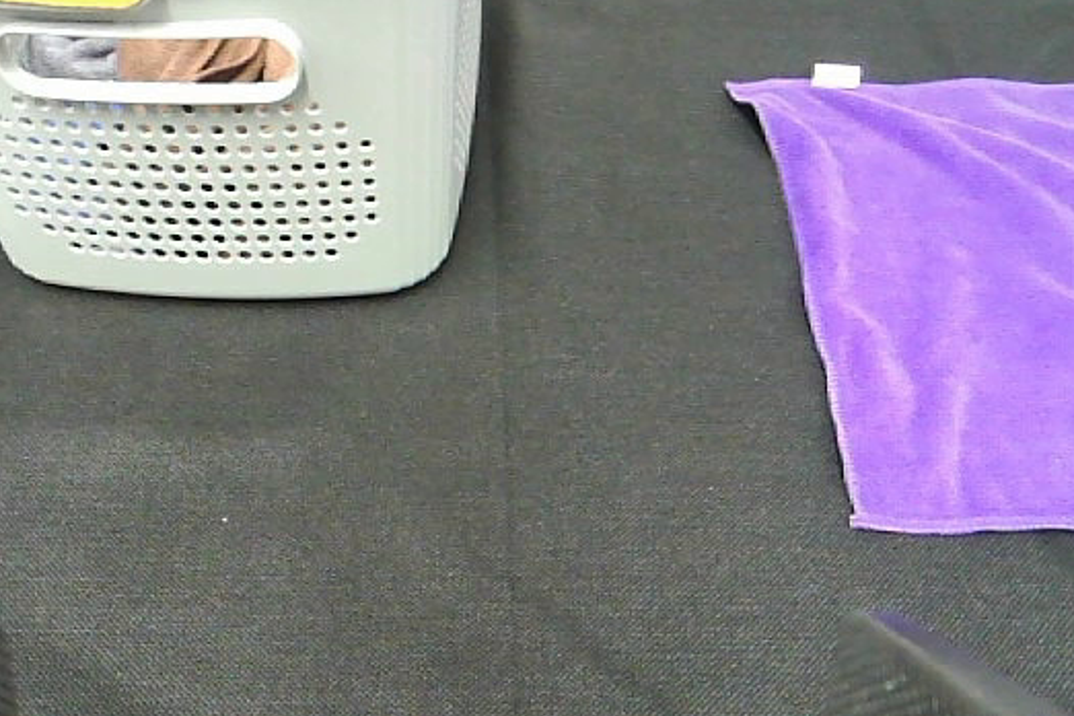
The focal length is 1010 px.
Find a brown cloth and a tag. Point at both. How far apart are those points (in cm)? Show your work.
Brown cloth: pixel (149, 60), depth: about 39.2 cm
Tag: pixel (830, 75), depth: about 62.0 cm
Offset across the image: about 35.9 cm
Depth offset = 62.0 - 39.2 = 22.8 cm
Straight-line distance = sqrt(offset across the image^2 + depth offset^2) = sqrt(35.9^2 + 22.8^2) = 42.5 cm
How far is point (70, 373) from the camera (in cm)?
47.9
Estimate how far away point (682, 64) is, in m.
0.633
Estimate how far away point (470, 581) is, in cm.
40.6
